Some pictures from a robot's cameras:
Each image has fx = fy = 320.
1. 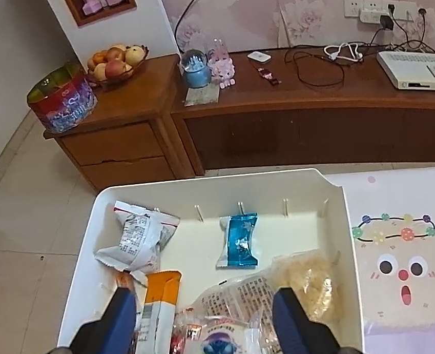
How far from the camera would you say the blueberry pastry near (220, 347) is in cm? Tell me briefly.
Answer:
I'd estimate 25.8 cm.
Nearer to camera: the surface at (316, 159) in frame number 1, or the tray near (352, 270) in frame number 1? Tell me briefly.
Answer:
The tray near (352, 270) in frame number 1 is nearer the lens.
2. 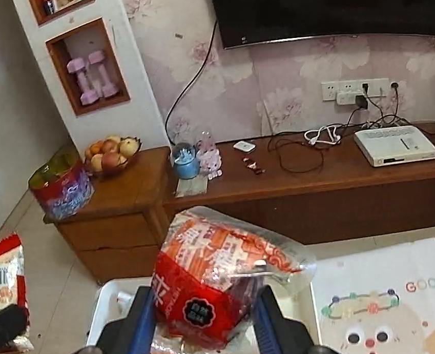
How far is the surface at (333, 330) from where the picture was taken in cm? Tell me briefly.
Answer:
Estimated at 40.0 cm.
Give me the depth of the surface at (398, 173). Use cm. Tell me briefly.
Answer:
It's roughly 108.7 cm from the lens.
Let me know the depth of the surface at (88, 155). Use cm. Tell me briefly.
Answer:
126.1 cm or so.
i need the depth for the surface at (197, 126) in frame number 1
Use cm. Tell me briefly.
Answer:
It's 122.0 cm away.
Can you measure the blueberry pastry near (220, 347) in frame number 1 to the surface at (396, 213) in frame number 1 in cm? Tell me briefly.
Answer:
About 30.2 cm, straight-line.
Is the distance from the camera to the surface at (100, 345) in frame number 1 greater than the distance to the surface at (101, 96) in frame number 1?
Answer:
no
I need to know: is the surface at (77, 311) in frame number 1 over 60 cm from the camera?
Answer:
no
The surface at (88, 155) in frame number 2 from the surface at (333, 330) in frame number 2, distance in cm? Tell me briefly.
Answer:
roughly 117.0 cm
